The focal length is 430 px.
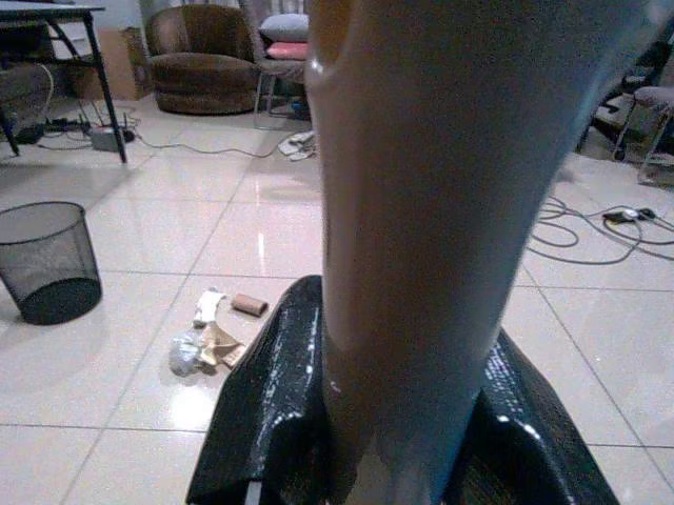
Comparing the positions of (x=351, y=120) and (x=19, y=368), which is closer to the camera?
(x=351, y=120)

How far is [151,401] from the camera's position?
0.858 m

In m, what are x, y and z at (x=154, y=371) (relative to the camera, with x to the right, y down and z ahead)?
(-0.398, 0.258, 0.921)

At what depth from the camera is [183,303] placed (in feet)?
3.689

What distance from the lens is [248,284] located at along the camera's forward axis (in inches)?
47.34

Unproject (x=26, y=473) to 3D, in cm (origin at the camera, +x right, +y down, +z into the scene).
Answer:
(-53.1, 37.8, 73.0)

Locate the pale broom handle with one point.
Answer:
[421, 209]

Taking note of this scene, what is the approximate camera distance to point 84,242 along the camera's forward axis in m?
1.039

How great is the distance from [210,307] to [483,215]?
3.564 feet

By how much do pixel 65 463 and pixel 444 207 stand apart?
3.028 ft

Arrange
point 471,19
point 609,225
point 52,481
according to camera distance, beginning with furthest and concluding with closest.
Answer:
point 609,225, point 52,481, point 471,19

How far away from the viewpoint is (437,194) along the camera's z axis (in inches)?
2.48

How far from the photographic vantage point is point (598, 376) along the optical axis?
3.137 ft

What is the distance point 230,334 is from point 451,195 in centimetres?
102.5

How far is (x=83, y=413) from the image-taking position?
828 millimetres

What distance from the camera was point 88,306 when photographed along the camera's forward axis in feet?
3.555

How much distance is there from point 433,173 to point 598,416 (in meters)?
1.019

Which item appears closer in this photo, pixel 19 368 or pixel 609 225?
pixel 19 368
